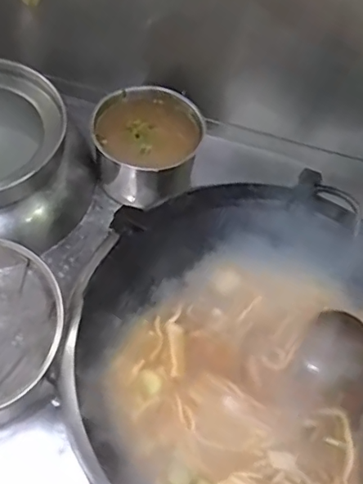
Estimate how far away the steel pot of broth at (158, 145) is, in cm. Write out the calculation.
Opposite edges: (142, 85), (142, 208)
Actual size ≈ 21.9 cm
Apparent size = 208 - 85 = 123 px
Focal length ≈ 520 px
Distance = focal length × actual size / apparent size = 520 × 21.9 / 123 = 92.6 cm
